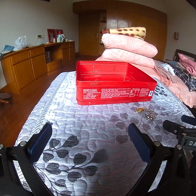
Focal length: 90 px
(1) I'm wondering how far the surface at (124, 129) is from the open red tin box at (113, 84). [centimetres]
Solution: roughly 10.7 centimetres
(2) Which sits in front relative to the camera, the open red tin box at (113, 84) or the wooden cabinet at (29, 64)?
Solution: The open red tin box, it seems.
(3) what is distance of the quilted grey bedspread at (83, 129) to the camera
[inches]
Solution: Roughly 7.0 inches from the viewpoint.
